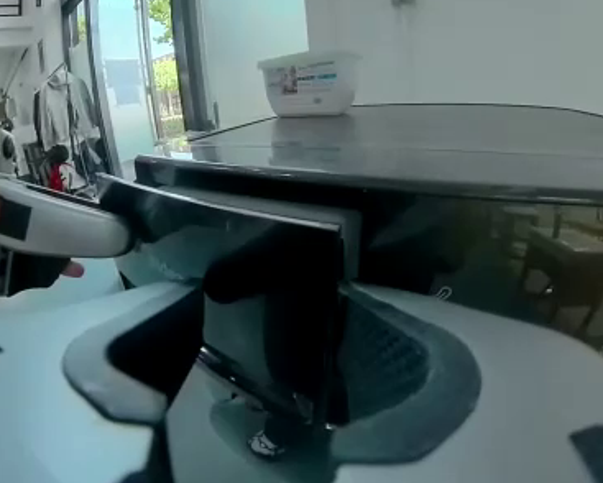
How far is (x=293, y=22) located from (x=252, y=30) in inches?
10.55

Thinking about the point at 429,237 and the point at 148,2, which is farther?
the point at 148,2

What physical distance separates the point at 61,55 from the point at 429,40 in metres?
4.073

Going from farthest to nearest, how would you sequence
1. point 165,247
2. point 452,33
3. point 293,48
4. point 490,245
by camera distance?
point 293,48, point 452,33, point 165,247, point 490,245

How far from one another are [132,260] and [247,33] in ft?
4.885

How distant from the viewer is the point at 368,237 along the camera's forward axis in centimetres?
10.2

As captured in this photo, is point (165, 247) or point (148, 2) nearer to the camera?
point (165, 247)

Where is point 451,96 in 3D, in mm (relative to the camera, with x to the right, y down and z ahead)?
(531, -453, 689)

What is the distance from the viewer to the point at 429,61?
0.649 meters

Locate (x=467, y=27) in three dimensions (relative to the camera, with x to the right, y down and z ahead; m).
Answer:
(0.580, -0.634, 0.536)

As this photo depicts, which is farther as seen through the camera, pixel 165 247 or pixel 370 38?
pixel 370 38

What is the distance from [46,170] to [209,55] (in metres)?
2.889

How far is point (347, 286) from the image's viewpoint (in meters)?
0.090

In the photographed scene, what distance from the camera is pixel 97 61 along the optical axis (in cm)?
156.6

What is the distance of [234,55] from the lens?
1137mm

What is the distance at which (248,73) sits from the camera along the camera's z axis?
3.835 ft

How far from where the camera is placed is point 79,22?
4.942 feet

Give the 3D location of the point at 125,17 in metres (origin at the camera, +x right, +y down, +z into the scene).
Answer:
(-1.967, -2.371, 1.563)

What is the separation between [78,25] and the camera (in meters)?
1.540

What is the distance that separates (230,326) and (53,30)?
4.241 m

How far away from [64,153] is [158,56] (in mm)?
1556

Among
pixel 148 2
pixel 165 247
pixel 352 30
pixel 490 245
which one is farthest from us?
pixel 148 2

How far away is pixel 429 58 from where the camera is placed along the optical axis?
2.105ft
